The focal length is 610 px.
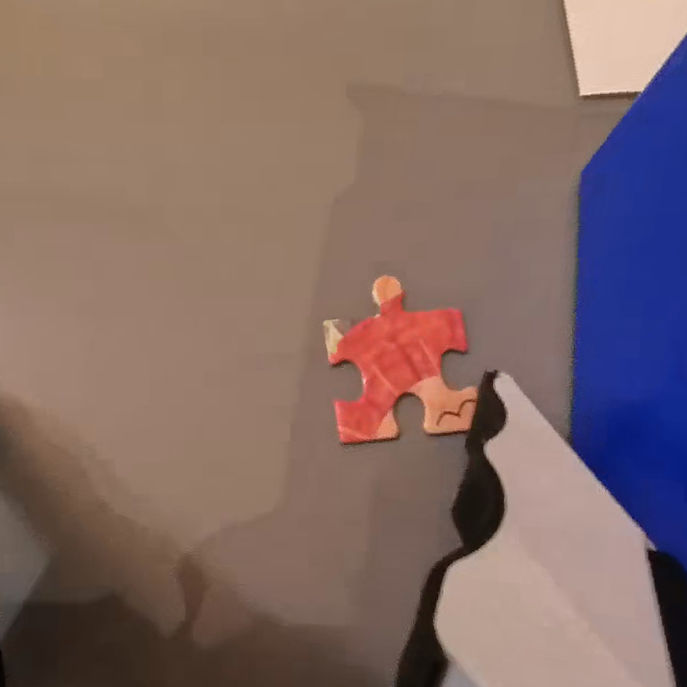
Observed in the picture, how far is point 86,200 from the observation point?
0.153 meters

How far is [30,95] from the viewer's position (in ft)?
0.524

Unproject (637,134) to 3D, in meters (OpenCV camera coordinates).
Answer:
(0.058, -0.042, 0.153)

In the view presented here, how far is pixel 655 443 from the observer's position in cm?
12.2

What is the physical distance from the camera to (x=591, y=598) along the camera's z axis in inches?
3.17

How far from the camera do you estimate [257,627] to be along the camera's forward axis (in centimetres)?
12.9

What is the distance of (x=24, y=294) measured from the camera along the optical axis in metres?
0.142

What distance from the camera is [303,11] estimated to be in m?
0.185

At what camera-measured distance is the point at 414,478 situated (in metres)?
0.148

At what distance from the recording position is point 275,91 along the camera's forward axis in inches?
6.88
